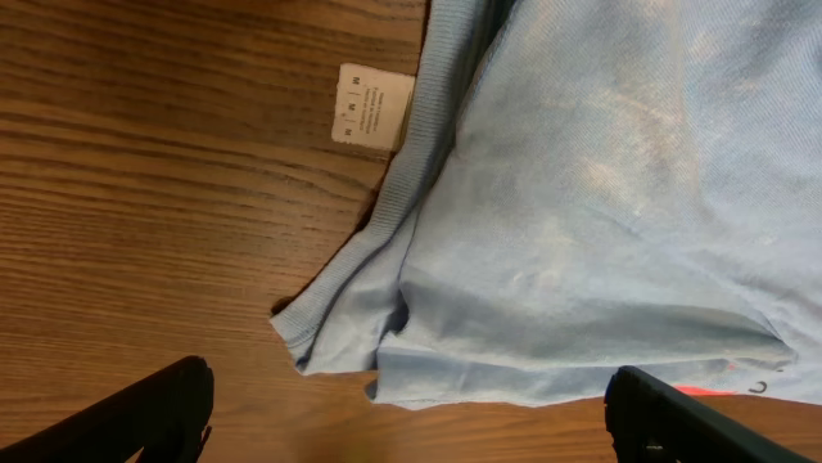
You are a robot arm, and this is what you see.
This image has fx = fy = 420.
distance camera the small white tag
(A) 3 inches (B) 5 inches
(B) 5 inches
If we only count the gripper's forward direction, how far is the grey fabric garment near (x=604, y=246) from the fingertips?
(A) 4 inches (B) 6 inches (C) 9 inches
(A) 4 inches
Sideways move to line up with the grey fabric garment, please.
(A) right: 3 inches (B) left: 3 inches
(A) right: 3 inches
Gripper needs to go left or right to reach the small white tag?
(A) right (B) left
(B) left
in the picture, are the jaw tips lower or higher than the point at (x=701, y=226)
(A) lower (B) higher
(A) lower
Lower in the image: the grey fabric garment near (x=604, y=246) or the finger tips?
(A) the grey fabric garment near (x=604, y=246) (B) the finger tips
(B) the finger tips
